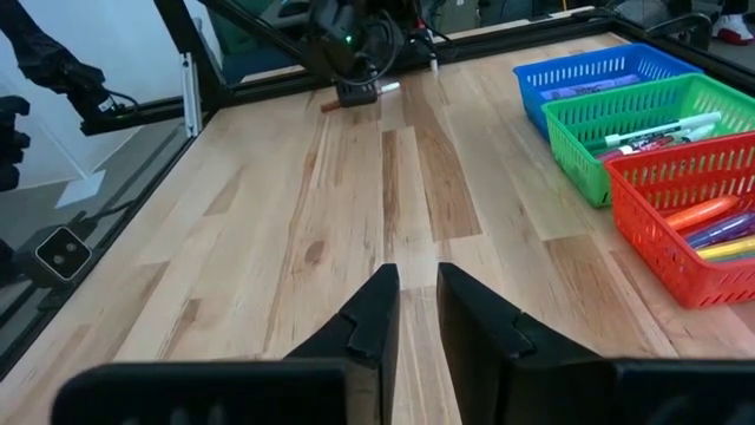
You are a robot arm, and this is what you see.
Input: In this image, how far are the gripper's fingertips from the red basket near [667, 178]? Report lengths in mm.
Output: 282 millimeters.
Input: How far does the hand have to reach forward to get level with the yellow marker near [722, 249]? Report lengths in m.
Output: 0.141 meters.
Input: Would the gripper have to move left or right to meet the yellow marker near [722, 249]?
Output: Right.
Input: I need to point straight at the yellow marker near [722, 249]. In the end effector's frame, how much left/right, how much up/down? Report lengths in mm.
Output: 221 millimeters to the right; 59 millimeters down.
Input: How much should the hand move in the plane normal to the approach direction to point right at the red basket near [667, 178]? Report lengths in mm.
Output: 207 millimeters to the right; 22 millimeters down.
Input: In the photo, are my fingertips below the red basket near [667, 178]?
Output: Yes.
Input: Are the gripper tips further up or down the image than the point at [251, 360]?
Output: Up.
